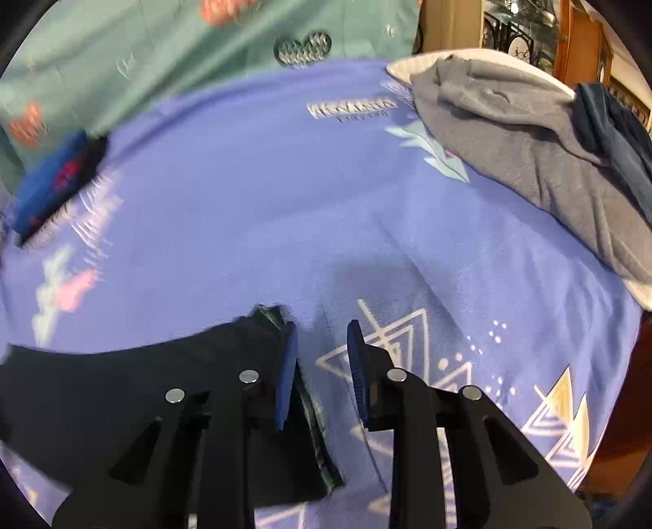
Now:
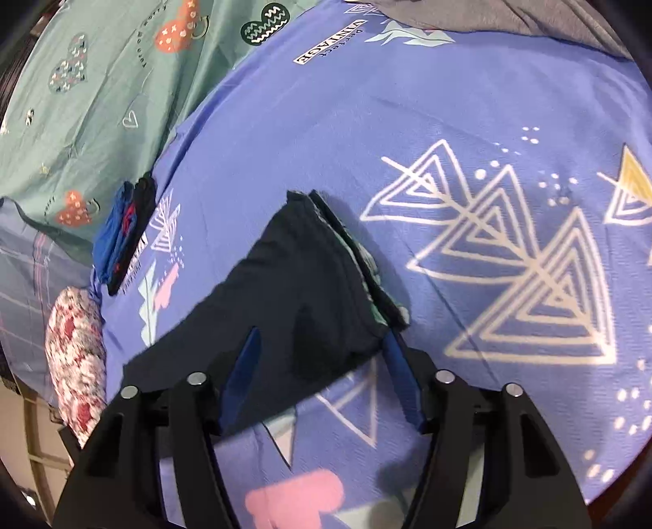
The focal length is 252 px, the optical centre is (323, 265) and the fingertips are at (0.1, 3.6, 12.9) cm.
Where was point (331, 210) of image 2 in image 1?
[294, 346]
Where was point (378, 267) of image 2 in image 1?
[324, 423]
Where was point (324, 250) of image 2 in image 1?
[275, 383]
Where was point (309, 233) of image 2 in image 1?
[264, 355]
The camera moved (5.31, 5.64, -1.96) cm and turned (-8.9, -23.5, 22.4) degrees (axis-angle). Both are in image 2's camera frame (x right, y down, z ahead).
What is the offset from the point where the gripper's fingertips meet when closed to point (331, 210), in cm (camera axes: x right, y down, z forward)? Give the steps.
In image 1: (294, 346)
Lens distortion: small
Without the rotation = (294, 346) rotated by (8.9, 23.5, -22.4) degrees = (423, 293)
Disparity in x = 423 − 331 = 92 px
Pixels from centre = 423 − 323 = 100 px
Depth = (focal length × move right − pixels from centre × move ahead) / disparity = (252 × 5.31 − 100 × (-1.96)) / 92 = (1338.12 − (-196)) / 92 = 1534.12 / 92 = 16.7 cm
Right of the camera = (x − centre x) × depth / focal length = (331 − 323) × 16.7 / 252 = 0.5 cm
Down from the camera = (y − centre y) × depth / focal length = (210 − 265) × 16.7 / 252 = -3.6 cm
Offset = (right, down, depth) − fingertips = (0.5, -3.6, 16.7) − (0.1, 3.6, 12.9) = (0.4, -7.2, 3.8) cm
If I closed now, would that point be between the fingertips? no
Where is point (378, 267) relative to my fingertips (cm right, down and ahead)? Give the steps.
In image 1: (324, 423)
Lens distortion: too large to triangulate
Estimated depth ≈ 14.5 cm
Right of the camera = (x − centre x) × depth / focal length = (378 − 323) × 14.5 / 252 = 3.2 cm
Down from the camera = (y − centre y) × depth / focal length = (267 − 265) × 14.5 / 252 = 0.1 cm
Offset = (right, down, depth) − fingertips = (3.2, 0.1, 14.5) − (0.1, 3.6, 12.9) = (3.1, -3.5, 1.6) cm
If I closed now, would that point be between the fingertips? no
